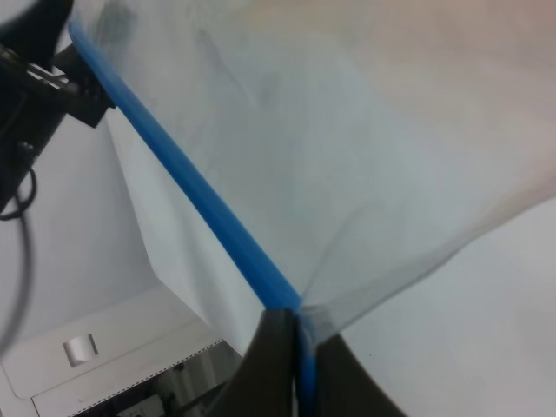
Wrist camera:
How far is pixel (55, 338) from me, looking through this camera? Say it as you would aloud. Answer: one hundred two centimetres
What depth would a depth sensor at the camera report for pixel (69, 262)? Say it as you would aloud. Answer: eighty centimetres
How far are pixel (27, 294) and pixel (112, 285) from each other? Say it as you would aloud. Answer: thirteen centimetres
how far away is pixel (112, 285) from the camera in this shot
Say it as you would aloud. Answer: eighty-seven centimetres
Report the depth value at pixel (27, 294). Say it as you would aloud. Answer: eighty centimetres
